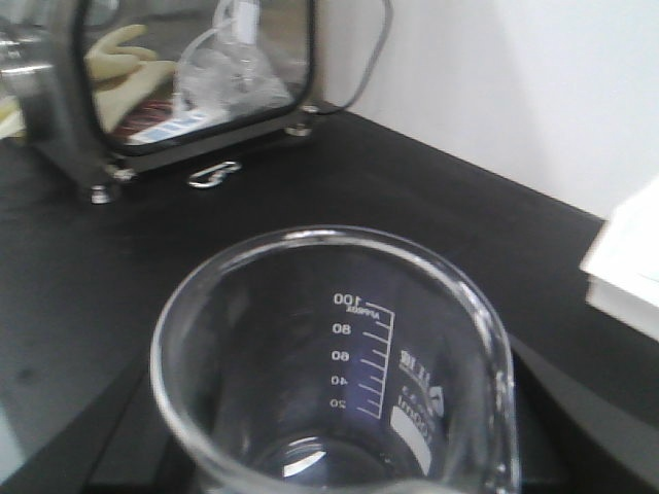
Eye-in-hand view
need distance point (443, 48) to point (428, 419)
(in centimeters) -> I get 84.8cm.
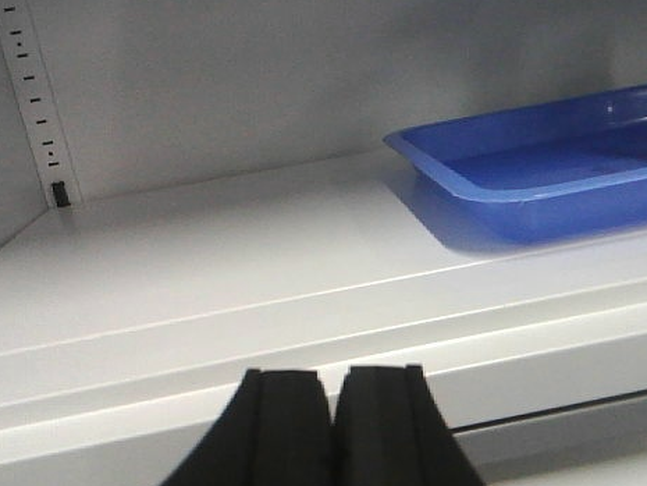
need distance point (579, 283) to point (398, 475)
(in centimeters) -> I get 23.2cm.
